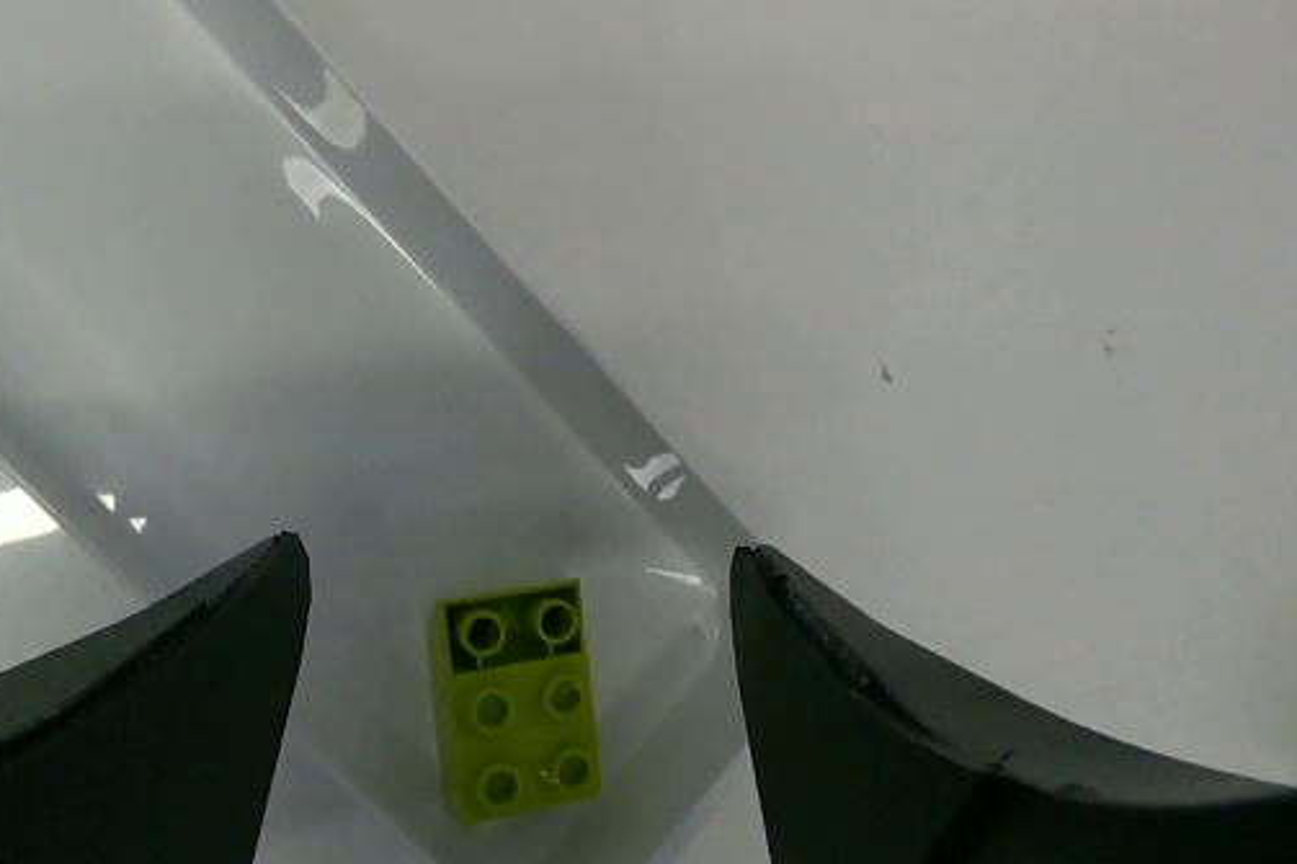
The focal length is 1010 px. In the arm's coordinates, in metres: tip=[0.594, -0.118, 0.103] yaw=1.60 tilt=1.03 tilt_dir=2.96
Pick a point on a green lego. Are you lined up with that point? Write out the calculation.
Green lego: pixel (516, 728)
Going straight down, the gripper lands at: (414, 554)
Gap right in the picture ≈ 0.020 m
Gap up in the picture ≈ -0.037 m
Picture right, in the arm's axes = (cos(yaw), sin(yaw)) = (cos(1.60), sin(1.60)) = (-0.029, 1.000)
Picture up, in the arm's axes = (-sin(yaw), cos(yaw)) = (-1.000, -0.029)
Move = gap right * picture right + gap up * picture up = 0.020 * (-0.029, 1.000) + (-0.037) * (-1.000, -0.029) = (0.036, 0.021) m
Target = tip + move = (0.594, -0.118) + (0.036, 0.021) = (0.630, -0.097) m
Length of the move = sqrt(0.036^2 + 0.021^2) = 0.042 m
Lined up (within 0.02 m)? 0.042 >= 0.02, so no
